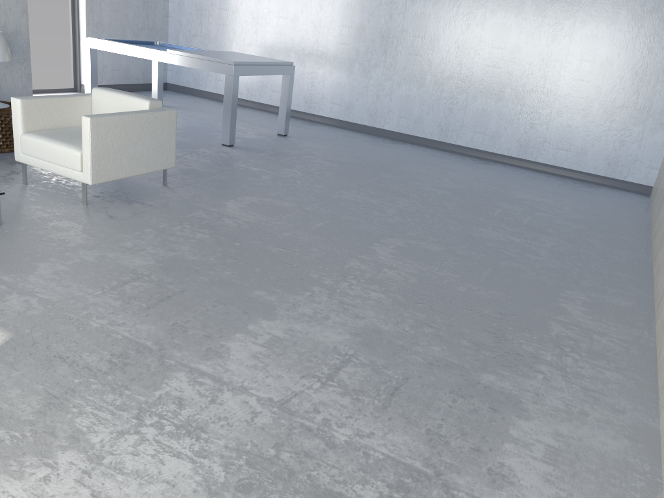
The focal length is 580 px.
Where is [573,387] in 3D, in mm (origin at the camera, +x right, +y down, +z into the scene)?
(1056, 605, 2514)

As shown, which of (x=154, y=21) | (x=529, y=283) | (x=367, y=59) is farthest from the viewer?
(x=154, y=21)

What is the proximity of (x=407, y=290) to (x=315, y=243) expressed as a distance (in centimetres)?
77

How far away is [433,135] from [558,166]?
157cm

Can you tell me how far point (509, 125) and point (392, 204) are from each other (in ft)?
9.54

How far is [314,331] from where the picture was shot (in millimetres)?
2670

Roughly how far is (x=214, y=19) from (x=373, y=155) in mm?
3705

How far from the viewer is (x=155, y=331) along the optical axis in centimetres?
249

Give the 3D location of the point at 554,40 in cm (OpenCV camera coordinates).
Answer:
(250, -234, 646)

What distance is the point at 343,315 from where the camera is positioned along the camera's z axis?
2.86 m

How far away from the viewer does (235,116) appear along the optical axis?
5932 millimetres

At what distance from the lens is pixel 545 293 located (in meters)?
3.45

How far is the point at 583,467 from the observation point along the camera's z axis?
2.03 m

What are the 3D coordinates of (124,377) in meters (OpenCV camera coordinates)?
(-0.78, 0.48, 2.16)

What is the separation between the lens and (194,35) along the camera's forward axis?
28.4 ft

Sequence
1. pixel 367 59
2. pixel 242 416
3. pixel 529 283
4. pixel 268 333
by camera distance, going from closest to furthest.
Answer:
pixel 242 416 → pixel 268 333 → pixel 529 283 → pixel 367 59

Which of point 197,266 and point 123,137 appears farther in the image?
point 123,137

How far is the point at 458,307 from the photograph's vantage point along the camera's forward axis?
3.11 meters

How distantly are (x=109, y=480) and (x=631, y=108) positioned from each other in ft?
21.1

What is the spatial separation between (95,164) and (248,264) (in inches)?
51.3

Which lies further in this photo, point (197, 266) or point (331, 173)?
point (331, 173)

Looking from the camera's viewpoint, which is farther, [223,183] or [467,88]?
[467,88]

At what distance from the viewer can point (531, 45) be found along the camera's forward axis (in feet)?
21.6
